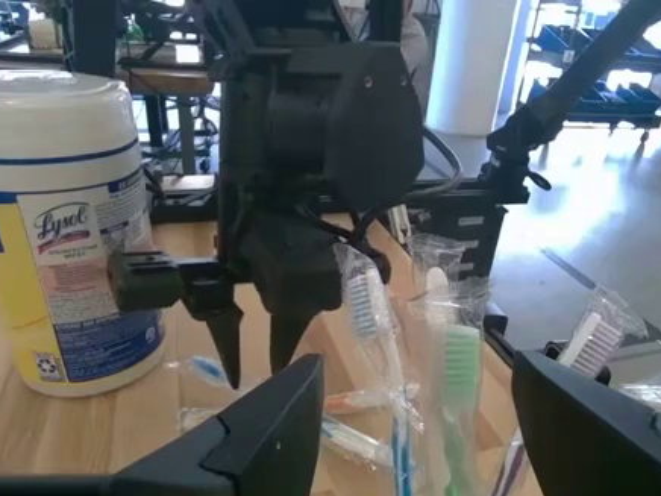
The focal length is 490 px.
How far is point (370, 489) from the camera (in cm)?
31.5
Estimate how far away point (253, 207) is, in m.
0.279
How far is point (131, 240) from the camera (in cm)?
33.1
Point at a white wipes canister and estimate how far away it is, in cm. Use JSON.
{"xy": [44, 228], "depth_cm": 29.3}
